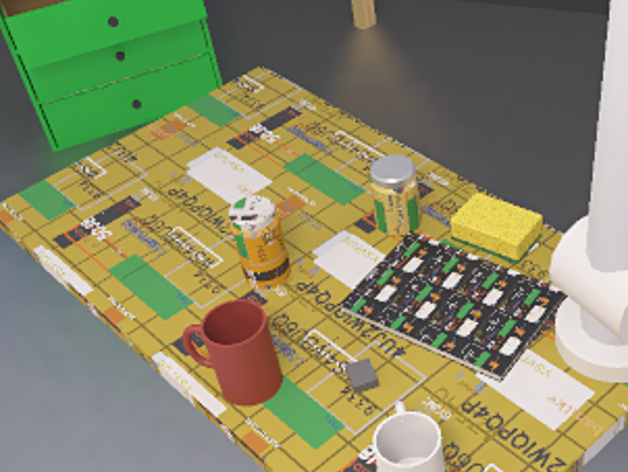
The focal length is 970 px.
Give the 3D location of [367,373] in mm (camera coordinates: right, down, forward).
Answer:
(62, 163, 1148)

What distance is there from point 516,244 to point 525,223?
42 millimetres

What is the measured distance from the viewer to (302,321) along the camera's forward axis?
4.113ft

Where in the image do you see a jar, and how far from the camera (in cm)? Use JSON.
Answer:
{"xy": [396, 194], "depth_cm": 129.5}

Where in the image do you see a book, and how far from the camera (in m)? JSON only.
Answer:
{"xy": [454, 304], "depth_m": 1.217}

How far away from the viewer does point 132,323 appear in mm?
1301

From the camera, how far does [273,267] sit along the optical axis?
4.205 feet

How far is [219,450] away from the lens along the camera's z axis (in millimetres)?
2095

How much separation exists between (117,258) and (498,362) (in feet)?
1.878

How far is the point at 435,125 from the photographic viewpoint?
2881mm

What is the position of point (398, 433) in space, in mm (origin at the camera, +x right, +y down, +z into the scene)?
(89, 212, 1028)

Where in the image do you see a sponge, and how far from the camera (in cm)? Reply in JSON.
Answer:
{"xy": [495, 227], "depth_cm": 127.7}

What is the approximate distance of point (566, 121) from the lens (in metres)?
2.803

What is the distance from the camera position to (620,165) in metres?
0.937

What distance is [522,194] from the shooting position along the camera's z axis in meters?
2.582
